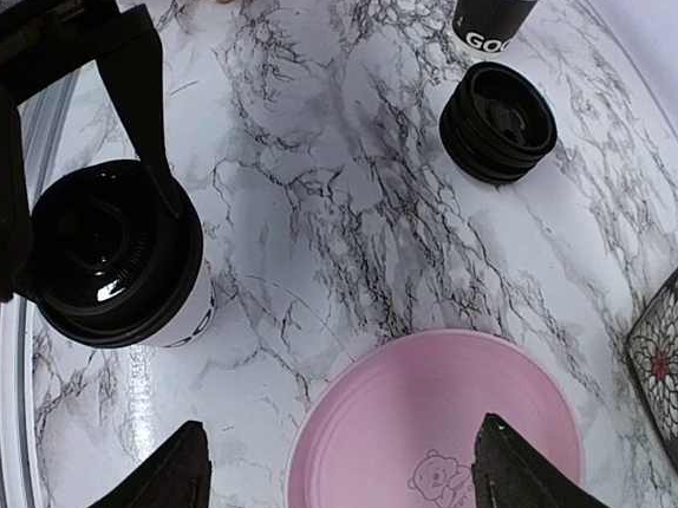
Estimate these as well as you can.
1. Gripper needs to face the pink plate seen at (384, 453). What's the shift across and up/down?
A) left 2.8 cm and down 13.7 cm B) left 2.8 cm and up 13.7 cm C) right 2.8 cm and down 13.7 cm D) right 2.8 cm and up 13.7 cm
C) right 2.8 cm and down 13.7 cm
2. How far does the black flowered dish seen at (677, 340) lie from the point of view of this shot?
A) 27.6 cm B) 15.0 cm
A) 27.6 cm
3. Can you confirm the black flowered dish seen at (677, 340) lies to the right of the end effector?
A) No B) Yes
B) Yes
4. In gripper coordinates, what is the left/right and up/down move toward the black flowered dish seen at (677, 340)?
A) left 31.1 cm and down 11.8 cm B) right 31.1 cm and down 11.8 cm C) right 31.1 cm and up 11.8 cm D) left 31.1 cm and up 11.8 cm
B) right 31.1 cm and down 11.8 cm
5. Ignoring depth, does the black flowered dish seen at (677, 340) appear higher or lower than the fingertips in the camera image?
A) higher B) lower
A) higher
